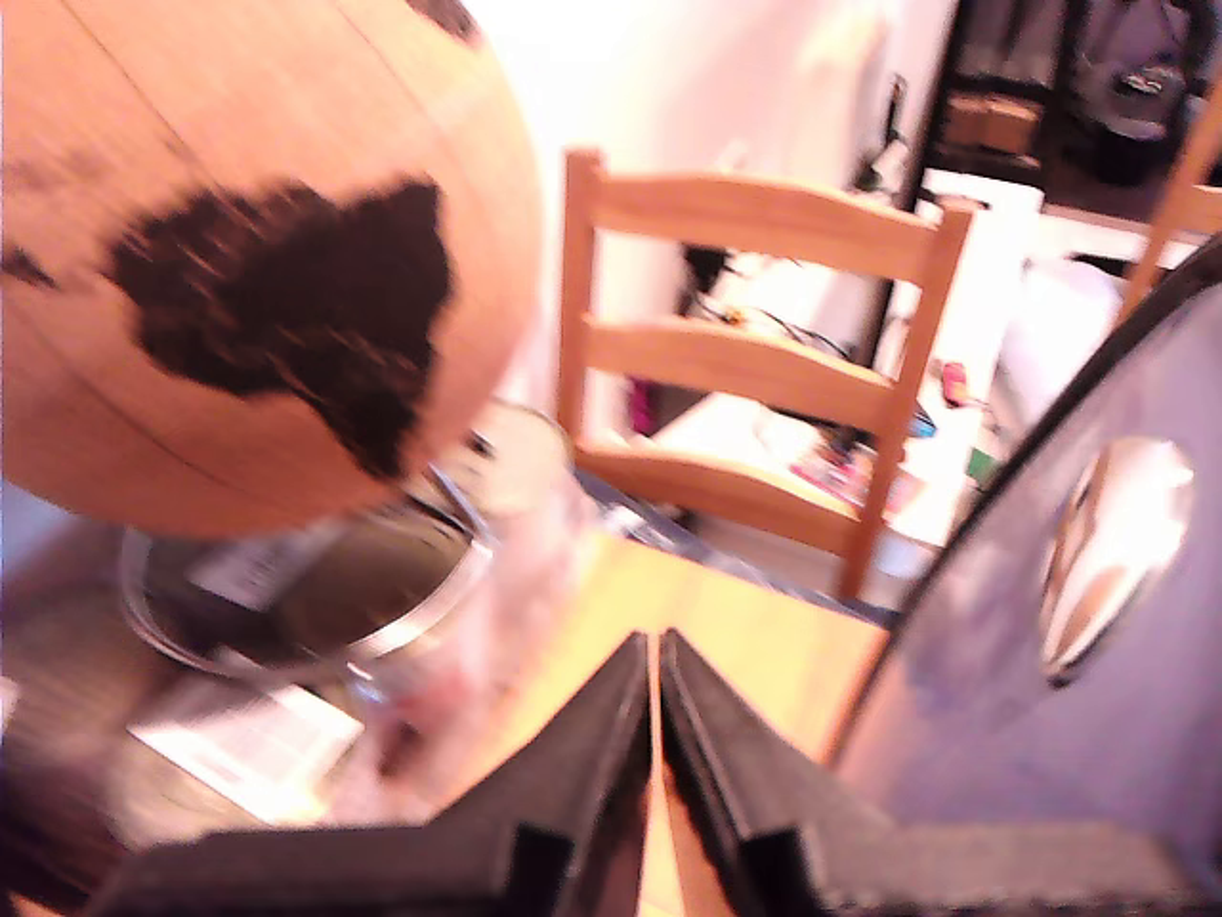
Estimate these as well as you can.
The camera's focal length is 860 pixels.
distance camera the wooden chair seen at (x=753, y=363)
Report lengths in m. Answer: roughly 0.740 m
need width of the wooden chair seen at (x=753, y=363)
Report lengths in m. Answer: roughly 0.309 m
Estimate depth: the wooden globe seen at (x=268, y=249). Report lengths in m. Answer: roughly 0.240 m
